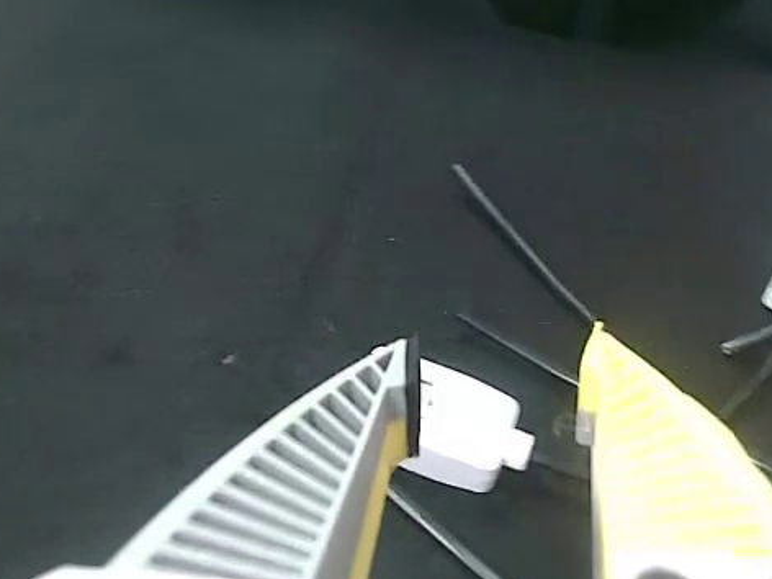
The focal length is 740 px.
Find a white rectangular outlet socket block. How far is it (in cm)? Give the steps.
Location: (468, 437)
Edges: (449, 484), (485, 384)
Size in pixels = √((485 − 449)² + (484 − 384)²) = 106 px
True size ≈ 3.2 cm
Distance = focal length × true size / size in pixels = 740 × 3.2 / 106 = 22.3 cm
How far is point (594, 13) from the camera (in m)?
0.484
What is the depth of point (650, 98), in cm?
40.0
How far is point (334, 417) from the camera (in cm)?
11.0
